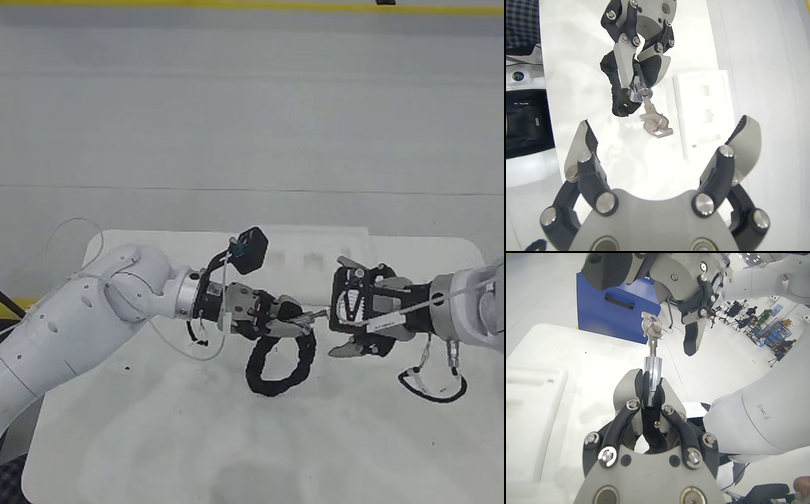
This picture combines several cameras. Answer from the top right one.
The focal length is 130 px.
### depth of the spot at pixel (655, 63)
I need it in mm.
around 151 mm

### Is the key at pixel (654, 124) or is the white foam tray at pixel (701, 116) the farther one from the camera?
the white foam tray

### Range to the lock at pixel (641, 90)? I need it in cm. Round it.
around 14 cm

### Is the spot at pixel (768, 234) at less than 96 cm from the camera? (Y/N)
N

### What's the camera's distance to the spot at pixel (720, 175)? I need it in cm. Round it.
around 7 cm

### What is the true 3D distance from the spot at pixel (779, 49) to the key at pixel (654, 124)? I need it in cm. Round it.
around 214 cm

